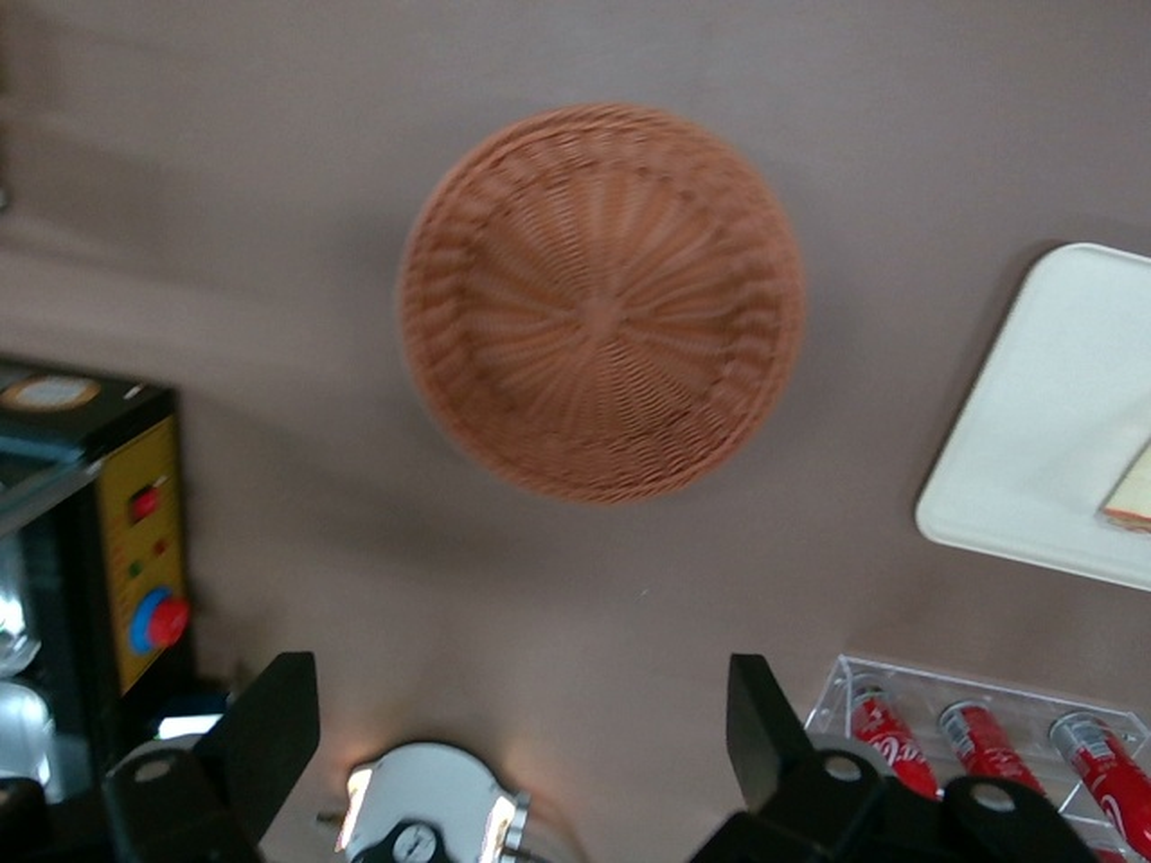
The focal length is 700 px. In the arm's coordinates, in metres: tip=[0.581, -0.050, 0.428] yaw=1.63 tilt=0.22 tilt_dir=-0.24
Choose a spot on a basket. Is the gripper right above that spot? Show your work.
Basket: pixel (601, 326)
Where the gripper would land: (595, 315)
Error right in the image ≈ 0.005 m
Error up in the image ≈ -0.009 m
Image right, in the arm's axes = (cos(yaw), sin(yaw)) = (cos(1.63), sin(1.63)) = (-0.059, 0.998)
Image up, in the arm's axes = (-sin(yaw), cos(yaw)) = (-0.998, -0.059)
Move = error right * image right + error up * image up = 0.005 * (-0.059, 0.998) + (-0.009) * (-0.998, -0.059) = (0.009, 0.006) m
Goal = tip + move = (0.581, -0.050) + (0.009, 0.006) = (0.590, -0.044) m
Length of the move = sqrt(0.009^2 + 0.006^2) = 0.011 m
Lined up (within 0.02 m)? 0.011 < 0.02, so yes
